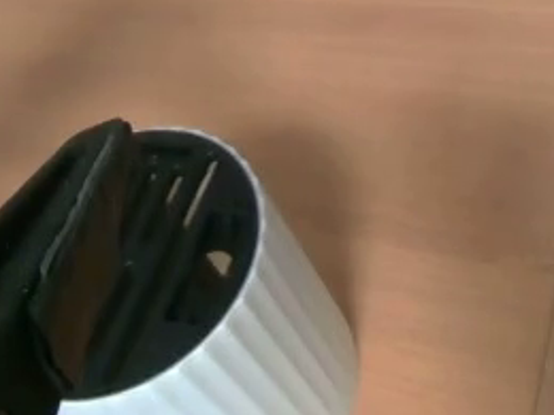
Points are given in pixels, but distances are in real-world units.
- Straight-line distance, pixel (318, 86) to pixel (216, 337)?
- Around 35.2 cm, point to point.
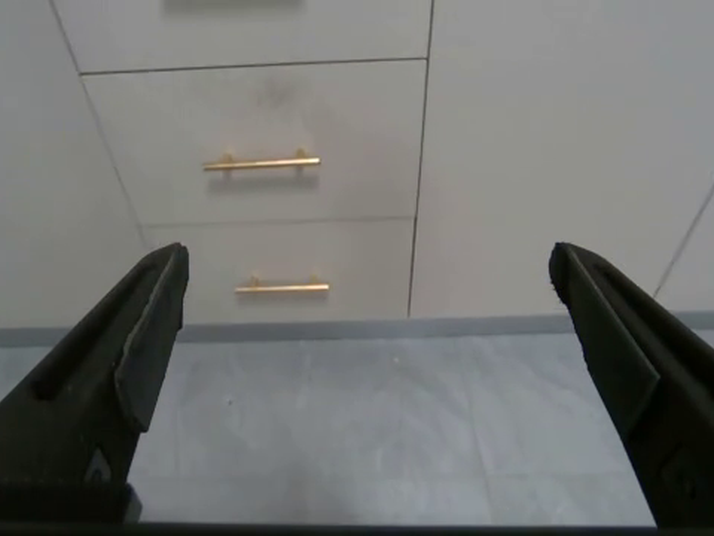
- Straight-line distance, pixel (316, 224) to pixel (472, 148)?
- Around 24.7 cm, point to point.
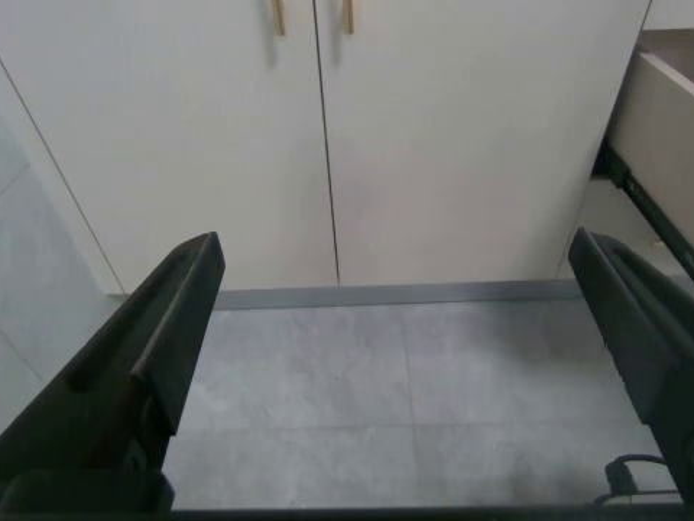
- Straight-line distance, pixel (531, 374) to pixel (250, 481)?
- Around 54.6 cm, point to point.
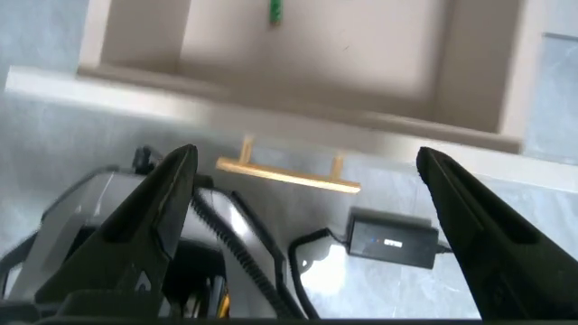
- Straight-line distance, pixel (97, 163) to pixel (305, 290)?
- Around 65.8 cm, point to point.
